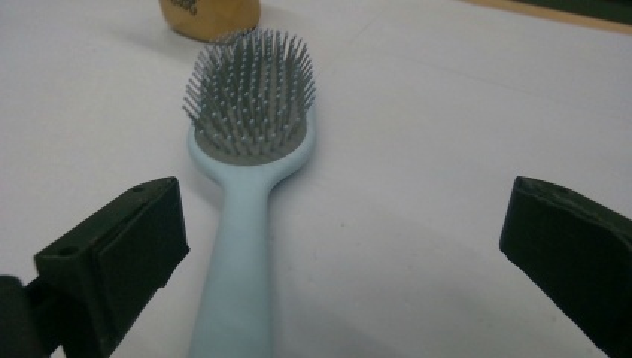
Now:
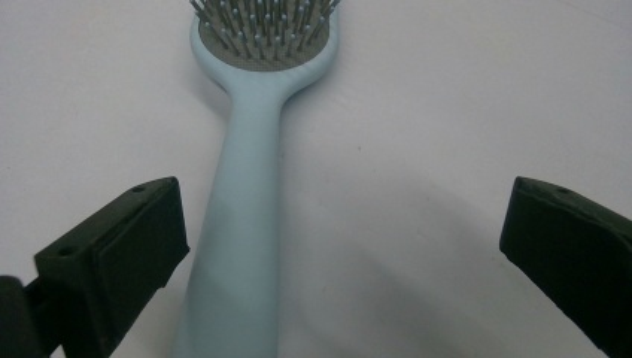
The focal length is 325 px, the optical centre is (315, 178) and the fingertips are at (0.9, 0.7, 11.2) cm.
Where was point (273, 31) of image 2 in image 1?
[257, 131]
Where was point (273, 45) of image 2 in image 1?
[258, 143]
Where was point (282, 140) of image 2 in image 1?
[271, 225]
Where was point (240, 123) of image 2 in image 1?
[232, 208]
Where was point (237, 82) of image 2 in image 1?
[228, 176]
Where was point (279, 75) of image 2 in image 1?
[265, 167]
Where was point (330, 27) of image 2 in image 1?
[306, 123]
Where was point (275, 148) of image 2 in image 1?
[263, 232]
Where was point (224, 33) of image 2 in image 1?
[216, 137]
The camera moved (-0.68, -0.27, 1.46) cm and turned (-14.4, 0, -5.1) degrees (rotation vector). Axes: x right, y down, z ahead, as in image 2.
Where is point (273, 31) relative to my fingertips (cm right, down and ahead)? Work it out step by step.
Match in image 1: (257, 131)
Lens distortion: small, but the shift is too small to rely on once the turn is undone
Estimated depth: about 13.7 cm
Right of the camera = (x - centre x) * depth / focal length = (273 - 315) * 13.7 / 325 = -1.8 cm
Down from the camera = (y - centre y) * depth / focal length = (31 - 178) * 13.7 / 325 = -6.2 cm
Offset = (right, down, depth) - fingertips = (-1.8, -6.2, 13.7) - (0.9, 0.7, 11.2) = (-2.7, -6.9, 2.5) cm
Would the fingertips close on that exact spot? no
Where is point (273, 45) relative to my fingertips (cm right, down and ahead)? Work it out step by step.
Match in image 1: (258, 143)
Lens distortion: small
Without the rotation = (258, 143) rotated by (14.4, 0, 5.1) degrees = (262, 51)
Disparity in x = 262 - 273 = -11 px
Pixels from centre = 262 - 315 = -53 px
Depth = (focal length * move right - pixels from centre * move ahead) / disparity = (325 * (-0.68) - (-53) * 1.46) / (-11) = (-221 - (-77.38)) / (-11) = -143.62 / (-11) = 13.1 cm
Right of the camera = (x - centre x) * depth / focal length = (273 - 315) * 13.1 / 325 = -1.7 cm
Down from the camera = (y - centre y) * depth / focal length = (45 - 178) * 13.1 / 325 = -5.4 cm
Offset = (right, down, depth) - fingertips = (-1.7, -5.4, 13.1) - (0.9, 0.7, 11.2) = (-2.6, -6.1, 1.9) cm
Would the fingertips close on that exact spot? no
